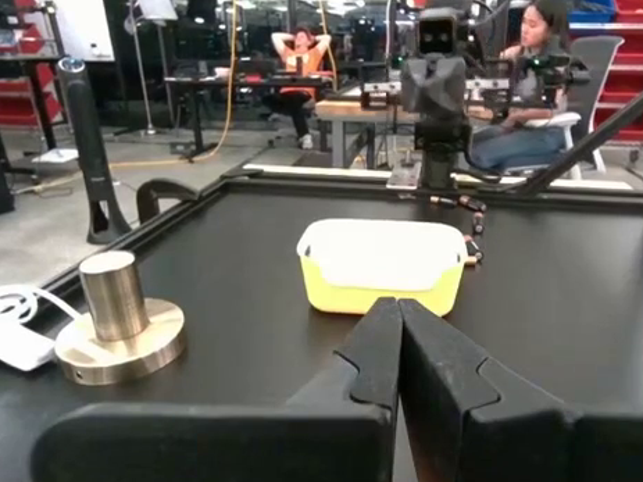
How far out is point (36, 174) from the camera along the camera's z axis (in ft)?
12.395

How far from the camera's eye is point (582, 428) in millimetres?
33

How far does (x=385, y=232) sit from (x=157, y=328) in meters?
0.266

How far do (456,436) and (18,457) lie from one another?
1.198ft

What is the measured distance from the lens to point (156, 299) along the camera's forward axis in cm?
48.4

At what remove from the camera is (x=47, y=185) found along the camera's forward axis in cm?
385.9

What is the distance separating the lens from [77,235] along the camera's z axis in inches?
118.53

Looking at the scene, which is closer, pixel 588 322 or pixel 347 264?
pixel 588 322

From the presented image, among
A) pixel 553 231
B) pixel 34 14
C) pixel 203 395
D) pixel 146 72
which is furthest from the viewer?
pixel 146 72

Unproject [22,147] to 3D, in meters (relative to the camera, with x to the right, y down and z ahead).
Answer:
(-2.689, -0.840, 4.262)

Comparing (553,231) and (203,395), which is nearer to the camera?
(203,395)

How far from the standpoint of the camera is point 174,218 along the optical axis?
2.462 ft

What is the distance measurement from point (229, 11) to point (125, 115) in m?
1.582

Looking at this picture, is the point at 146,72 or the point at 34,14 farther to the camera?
the point at 146,72

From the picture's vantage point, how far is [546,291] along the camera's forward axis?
1.694 feet

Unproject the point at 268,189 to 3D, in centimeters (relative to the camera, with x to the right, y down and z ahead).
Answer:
(-10.5, -10.4, 92.3)

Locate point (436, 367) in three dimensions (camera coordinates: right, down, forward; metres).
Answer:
(0.018, 0.020, 0.070)

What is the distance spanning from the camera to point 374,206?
81.7 cm

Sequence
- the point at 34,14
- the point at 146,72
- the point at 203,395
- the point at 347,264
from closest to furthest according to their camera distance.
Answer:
the point at 203,395 < the point at 347,264 < the point at 34,14 < the point at 146,72

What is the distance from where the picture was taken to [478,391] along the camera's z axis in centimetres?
6.2

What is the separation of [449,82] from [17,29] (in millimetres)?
4208

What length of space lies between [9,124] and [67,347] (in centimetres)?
476.5

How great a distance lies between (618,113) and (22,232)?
3.390 meters
